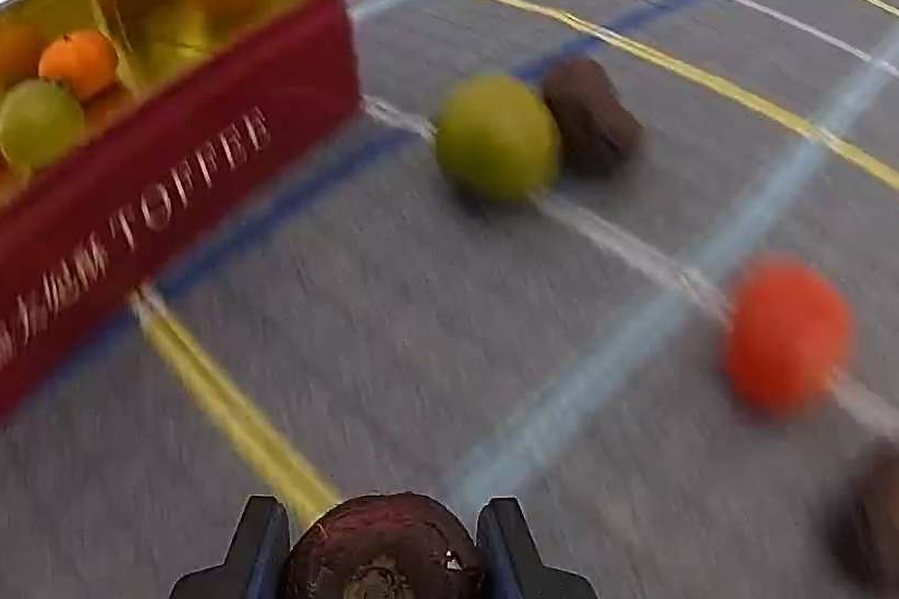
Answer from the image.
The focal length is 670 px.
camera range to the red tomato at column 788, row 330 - 5 inches.
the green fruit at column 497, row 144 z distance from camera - 7 inches.
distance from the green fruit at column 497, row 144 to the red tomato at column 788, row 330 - 4 inches.
